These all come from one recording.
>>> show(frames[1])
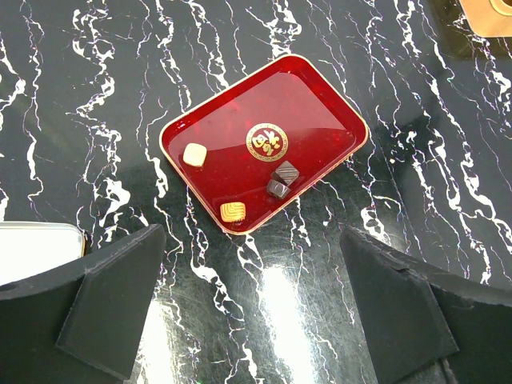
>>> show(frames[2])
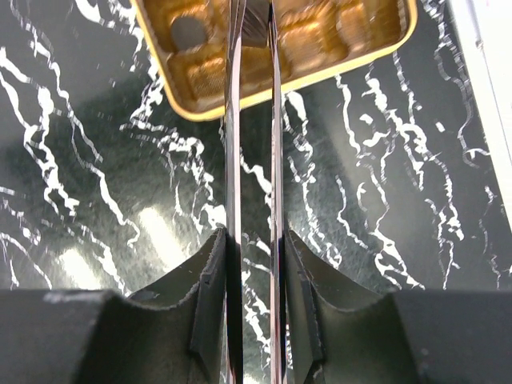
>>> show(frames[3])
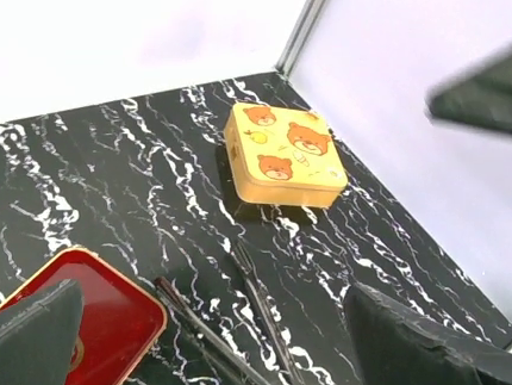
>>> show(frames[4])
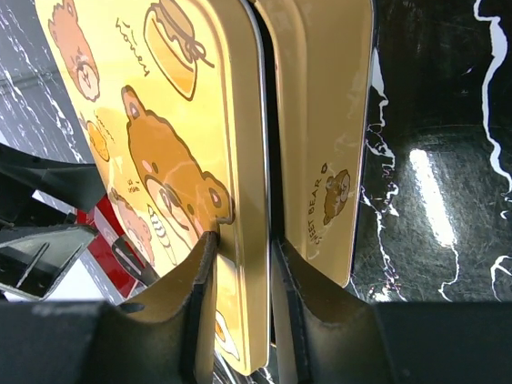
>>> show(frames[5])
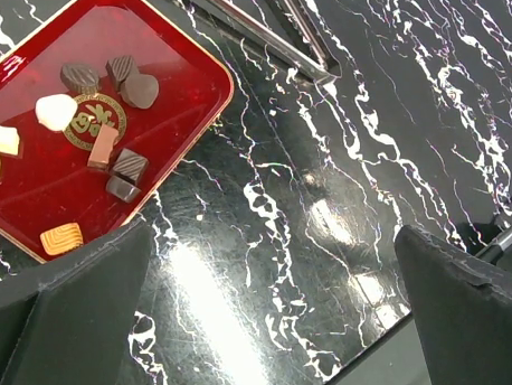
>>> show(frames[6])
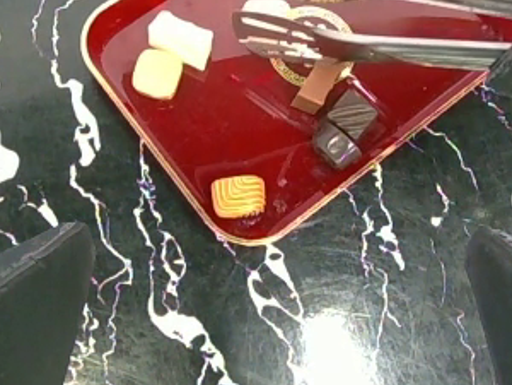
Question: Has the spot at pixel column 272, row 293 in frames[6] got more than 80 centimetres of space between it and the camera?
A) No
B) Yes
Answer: A

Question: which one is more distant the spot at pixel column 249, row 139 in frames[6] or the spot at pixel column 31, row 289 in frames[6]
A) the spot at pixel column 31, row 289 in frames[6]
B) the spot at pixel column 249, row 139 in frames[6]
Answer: B

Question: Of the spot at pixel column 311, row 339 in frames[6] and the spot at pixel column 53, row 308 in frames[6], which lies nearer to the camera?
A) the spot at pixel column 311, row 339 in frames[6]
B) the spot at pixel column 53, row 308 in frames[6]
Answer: B

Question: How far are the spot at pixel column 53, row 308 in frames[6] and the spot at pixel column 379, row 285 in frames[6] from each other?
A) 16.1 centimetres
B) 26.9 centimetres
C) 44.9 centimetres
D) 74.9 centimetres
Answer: B

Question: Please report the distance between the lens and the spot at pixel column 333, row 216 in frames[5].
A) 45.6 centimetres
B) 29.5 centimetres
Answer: A

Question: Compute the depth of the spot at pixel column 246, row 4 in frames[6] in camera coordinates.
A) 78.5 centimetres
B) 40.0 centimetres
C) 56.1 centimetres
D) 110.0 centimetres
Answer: B

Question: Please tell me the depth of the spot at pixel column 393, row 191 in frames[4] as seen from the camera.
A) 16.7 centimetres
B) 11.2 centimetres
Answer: A

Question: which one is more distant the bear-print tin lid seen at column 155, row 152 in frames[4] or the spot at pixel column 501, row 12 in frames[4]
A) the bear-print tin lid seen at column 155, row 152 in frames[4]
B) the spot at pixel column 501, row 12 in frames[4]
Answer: A

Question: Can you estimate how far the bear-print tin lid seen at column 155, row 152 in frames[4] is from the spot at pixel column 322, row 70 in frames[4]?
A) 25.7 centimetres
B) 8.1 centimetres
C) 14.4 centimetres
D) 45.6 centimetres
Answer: B

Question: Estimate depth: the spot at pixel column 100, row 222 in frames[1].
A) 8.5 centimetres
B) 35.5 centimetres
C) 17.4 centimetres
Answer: B

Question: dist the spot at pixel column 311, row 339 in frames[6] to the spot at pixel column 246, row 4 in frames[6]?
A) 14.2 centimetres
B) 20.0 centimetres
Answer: B

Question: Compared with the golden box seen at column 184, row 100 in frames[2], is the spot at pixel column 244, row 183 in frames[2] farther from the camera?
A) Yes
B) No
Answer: A

